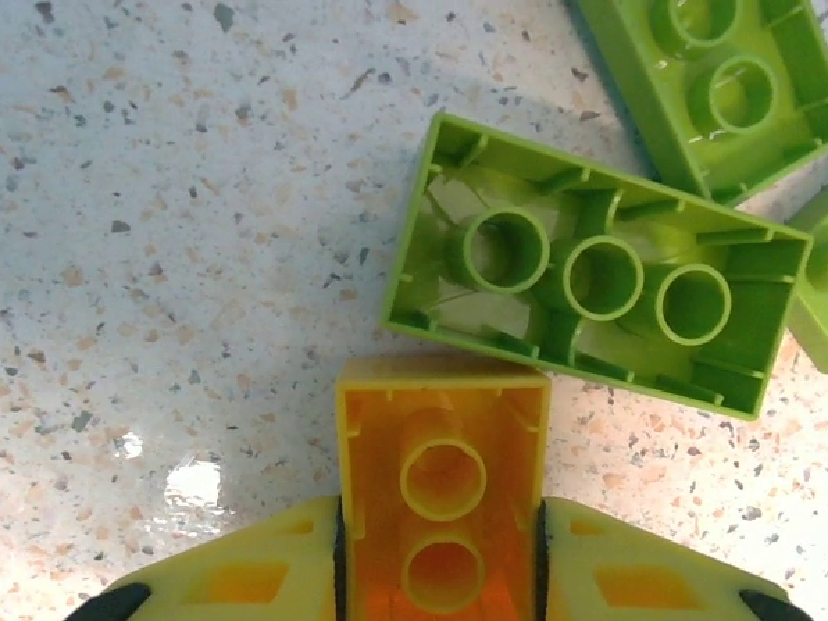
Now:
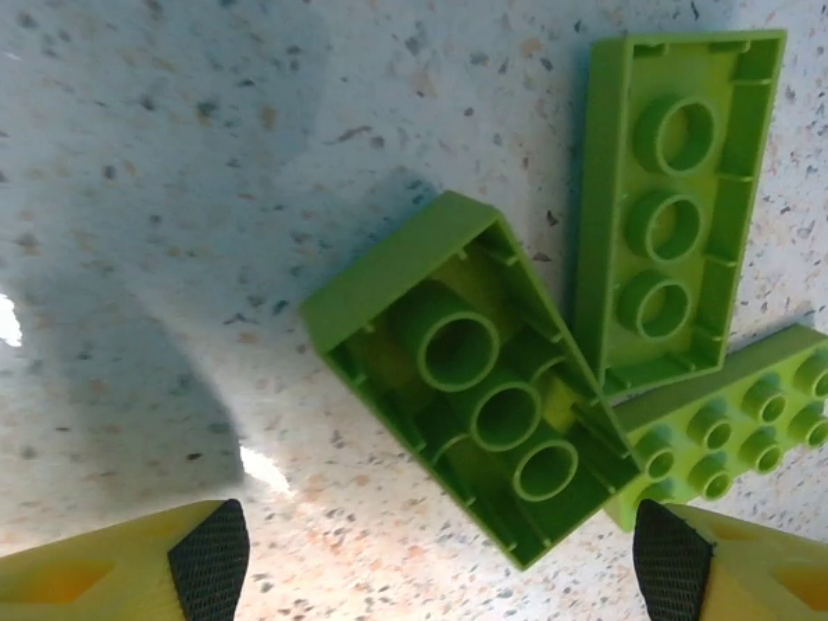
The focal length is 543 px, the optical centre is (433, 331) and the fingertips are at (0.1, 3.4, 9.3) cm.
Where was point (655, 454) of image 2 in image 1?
out of view
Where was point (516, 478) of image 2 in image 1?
[665, 330]
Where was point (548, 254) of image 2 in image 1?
[593, 110]
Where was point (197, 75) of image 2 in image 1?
[227, 90]
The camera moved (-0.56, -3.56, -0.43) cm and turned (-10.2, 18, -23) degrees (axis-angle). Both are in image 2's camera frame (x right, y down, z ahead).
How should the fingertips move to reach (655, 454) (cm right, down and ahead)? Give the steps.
Same point in image 1: out of view, so can't triangulate
Depth: about 11.8 cm
Right of the camera = (x - centre x) * depth / focal length = (655 - 433) * 11.8 / 543 = 4.8 cm
Down from the camera = (y - centre y) * depth / focal length = (454 - 331) * 11.8 / 543 = 2.7 cm
From the fingertips = (right, down, depth) - fingertips = (4.8, 2.7, 11.8) - (0.1, 3.4, 9.3) = (4.7, -0.7, 2.5) cm
Between the fingers? no
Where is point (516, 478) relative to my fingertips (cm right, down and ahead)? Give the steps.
Same point in image 1: (665, 330)
Lens distortion: small
Corrected for the turn = (665, 330) rotated by (10.2, -18, 23) degrees = (488, 290)
Parallax in y = 290 - 478 = -188 px
Pixels from centre = 290 - 331 = -41 px
Depth = (focal length * move down - pixels from centre * move ahead) / parallax = (543 * (-3.56) - (-41) * (-0.43)) / (-188) = (-1933.08 - 17.63) / (-188) = -1950.71 / (-188) = 10.4 cm
Right of the camera = (x - centre x) * depth / focal length = (516 - 433) * 10.4 / 543 = 1.6 cm
Down from the camera = (y - centre y) * depth / focal length = (478 - 331) * 10.4 / 543 = 2.8 cm
From the fingertips = (right, down, depth) - fingertips = (1.6, 2.8, 10.4) - (0.1, 3.4, 9.3) = (1.5, -0.6, 1.1) cm
Between the fingers? maybe
